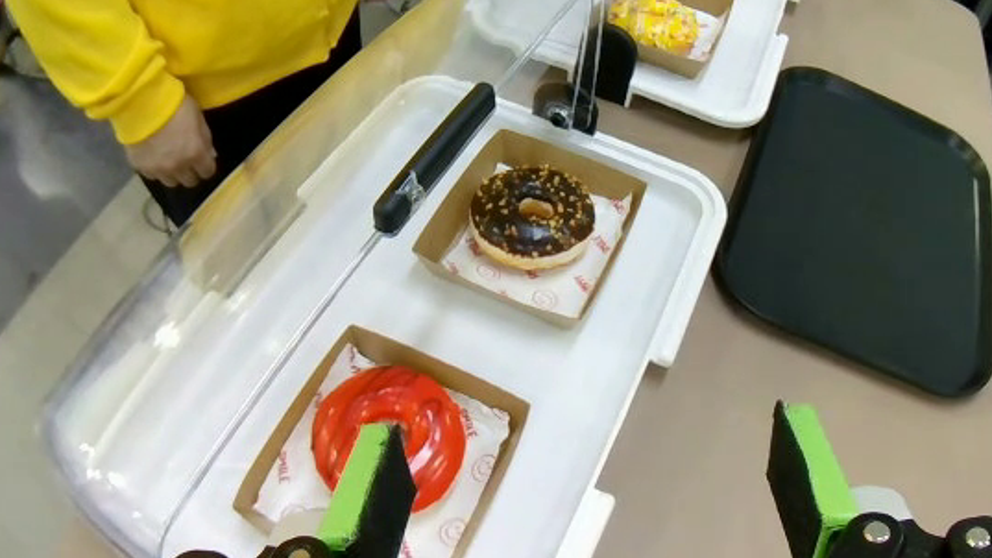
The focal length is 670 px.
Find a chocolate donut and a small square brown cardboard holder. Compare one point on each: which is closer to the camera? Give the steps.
Chocolate donut: pixel (531, 209), depth: about 49.9 cm
Small square brown cardboard holder: pixel (387, 351), depth: about 41.6 cm
Compare the depths: 41.6 < 49.9
Closer: small square brown cardboard holder
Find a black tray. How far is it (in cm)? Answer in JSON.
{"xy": [856, 244], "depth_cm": 54.0}
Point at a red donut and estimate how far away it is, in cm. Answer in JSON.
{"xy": [396, 394], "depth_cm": 38.6}
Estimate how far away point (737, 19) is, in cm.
72.9
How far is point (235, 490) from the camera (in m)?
0.364
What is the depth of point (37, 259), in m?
1.427
